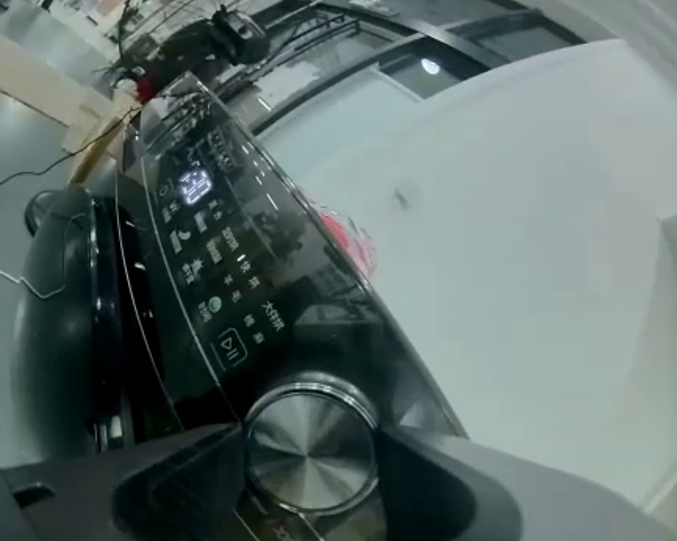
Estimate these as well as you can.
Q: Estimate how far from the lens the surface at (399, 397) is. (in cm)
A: Along the camera's viewing axis, the surface at (399, 397) is 9.5 centimeters out.
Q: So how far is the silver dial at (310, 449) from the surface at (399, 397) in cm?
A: Measured in 3D, the distance from the silver dial at (310, 449) to the surface at (399, 397) is 4.5 centimeters.
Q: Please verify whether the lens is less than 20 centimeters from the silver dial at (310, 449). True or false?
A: True.
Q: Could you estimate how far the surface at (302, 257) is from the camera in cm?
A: The z-distance from the camera to the surface at (302, 257) is 11.4 centimeters.
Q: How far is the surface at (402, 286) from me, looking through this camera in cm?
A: Along the camera's viewing axis, the surface at (402, 286) is 84.7 centimeters out.
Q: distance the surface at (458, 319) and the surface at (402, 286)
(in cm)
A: Going straight from the surface at (458, 319) to the surface at (402, 286) covers 22.9 centimeters.
